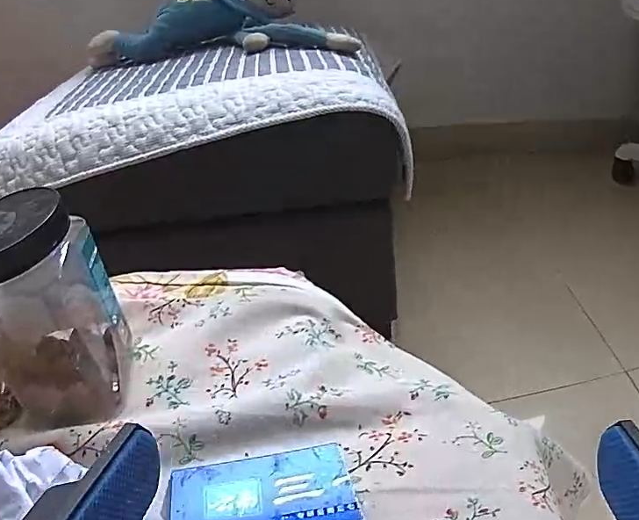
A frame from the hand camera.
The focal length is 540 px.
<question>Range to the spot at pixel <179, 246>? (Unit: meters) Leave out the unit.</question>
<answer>0.654</answer>
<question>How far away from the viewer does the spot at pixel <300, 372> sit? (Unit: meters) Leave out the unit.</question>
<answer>0.387</answer>
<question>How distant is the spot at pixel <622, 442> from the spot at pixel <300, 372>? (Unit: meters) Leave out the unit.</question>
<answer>0.307</answer>
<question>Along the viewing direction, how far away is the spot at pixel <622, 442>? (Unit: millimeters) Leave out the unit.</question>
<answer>92</answer>
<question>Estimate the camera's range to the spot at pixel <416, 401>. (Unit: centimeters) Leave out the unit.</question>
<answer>36.5</answer>
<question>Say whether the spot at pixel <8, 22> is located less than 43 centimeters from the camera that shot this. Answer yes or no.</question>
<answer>No</answer>
